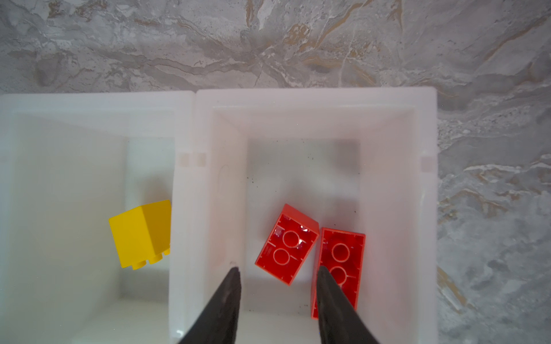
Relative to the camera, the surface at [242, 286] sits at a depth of 17.0 centimeters.
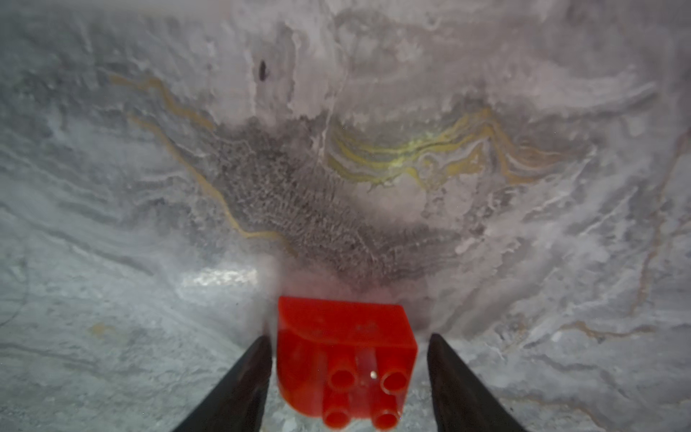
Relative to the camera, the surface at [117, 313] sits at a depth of 9.0 centimeters.
